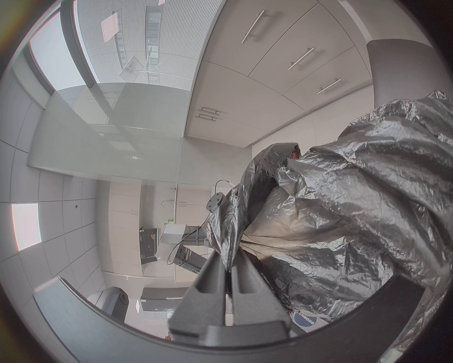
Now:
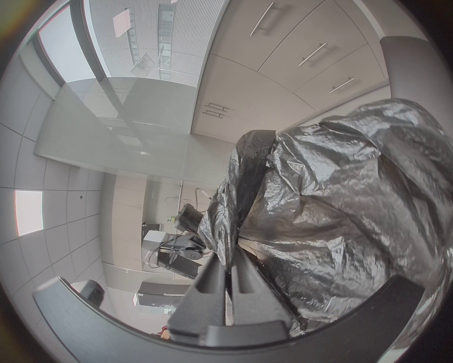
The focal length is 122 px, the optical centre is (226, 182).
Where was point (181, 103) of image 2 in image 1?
[173, 107]
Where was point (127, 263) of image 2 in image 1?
[128, 270]
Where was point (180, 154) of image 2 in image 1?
[175, 157]
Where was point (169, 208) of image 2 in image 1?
[165, 212]
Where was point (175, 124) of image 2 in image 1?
[168, 128]
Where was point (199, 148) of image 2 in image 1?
[193, 151]
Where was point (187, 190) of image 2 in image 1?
[182, 192]
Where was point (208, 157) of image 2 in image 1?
[202, 160]
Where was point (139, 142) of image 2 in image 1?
[133, 148]
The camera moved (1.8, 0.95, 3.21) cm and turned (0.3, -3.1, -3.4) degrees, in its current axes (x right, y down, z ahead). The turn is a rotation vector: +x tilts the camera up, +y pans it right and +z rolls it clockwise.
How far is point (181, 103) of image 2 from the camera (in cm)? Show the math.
Match in image 1: (173, 107)
Lens distortion: too large to triangulate
Estimated depth ≈ 105.4 cm
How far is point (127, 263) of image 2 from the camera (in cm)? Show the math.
Match in image 1: (128, 270)
Lens distortion: too large to triangulate
Estimated depth ≈ 204.6 cm
